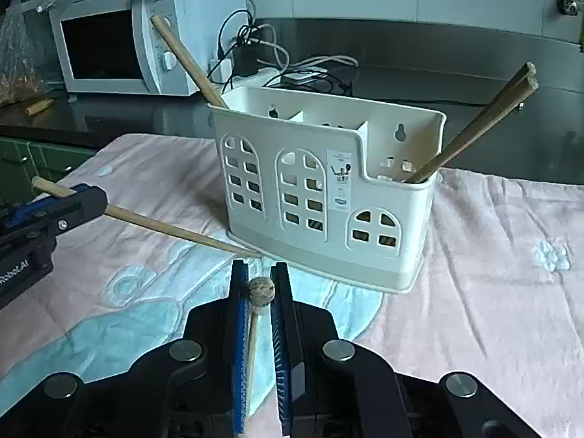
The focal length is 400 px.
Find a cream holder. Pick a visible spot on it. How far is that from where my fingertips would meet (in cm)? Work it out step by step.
Where the fingertips would meet: pixel (256, 283), depth ≈ 12.9 cm
Cream holder: pixel (320, 187), depth ≈ 30.4 cm
Ahead = object depth − fingertip depth = 30.4 − 12.9 = 17.5 cm
Right of the fingertips ≈ 5.0 cm
Down from the fingertips ≈ -2.5 cm
Distance = √(ahead² + right² + down²) = √(17.5² + 5.0² + (-2.5)²) = 18.4 cm
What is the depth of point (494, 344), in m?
0.247
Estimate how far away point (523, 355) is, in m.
0.231
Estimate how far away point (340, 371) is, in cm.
7.1
